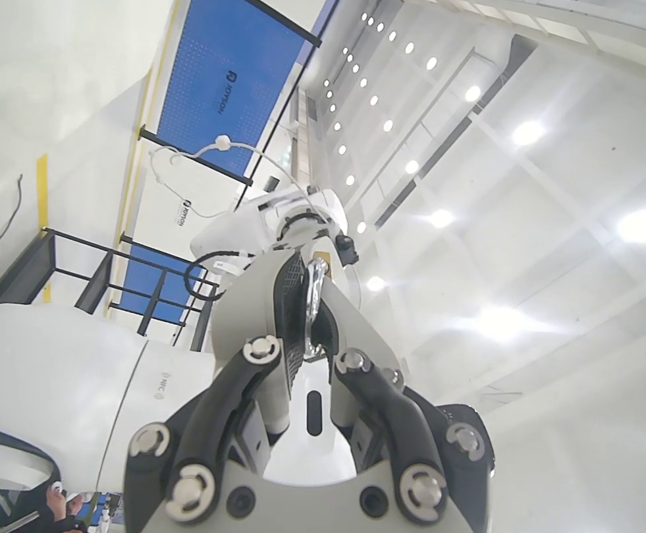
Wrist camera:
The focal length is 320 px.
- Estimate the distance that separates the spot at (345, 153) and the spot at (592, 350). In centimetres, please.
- Around 948.9cm.
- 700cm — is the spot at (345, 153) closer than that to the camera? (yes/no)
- No.
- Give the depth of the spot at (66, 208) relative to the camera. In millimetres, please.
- Around 2152mm.
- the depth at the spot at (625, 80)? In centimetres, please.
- Around 590.3cm.
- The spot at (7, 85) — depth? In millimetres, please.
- Around 208mm.
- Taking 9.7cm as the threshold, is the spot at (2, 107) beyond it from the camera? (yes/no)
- Yes.
